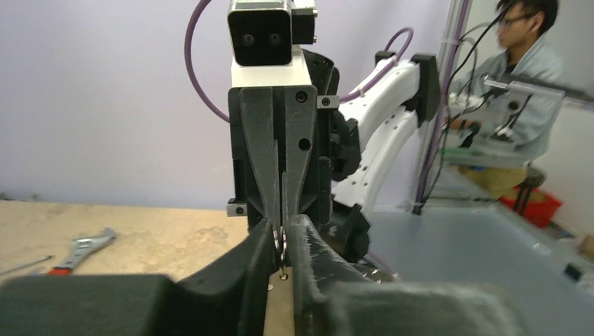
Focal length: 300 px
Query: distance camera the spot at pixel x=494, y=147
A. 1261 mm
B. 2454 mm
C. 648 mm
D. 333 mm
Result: A.
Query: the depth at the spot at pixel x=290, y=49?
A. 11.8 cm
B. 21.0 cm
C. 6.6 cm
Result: B.
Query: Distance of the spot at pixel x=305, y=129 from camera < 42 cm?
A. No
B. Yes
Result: B.
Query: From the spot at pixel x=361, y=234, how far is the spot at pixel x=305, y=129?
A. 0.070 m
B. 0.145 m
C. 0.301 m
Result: C.
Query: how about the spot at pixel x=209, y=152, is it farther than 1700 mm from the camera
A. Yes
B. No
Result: B.
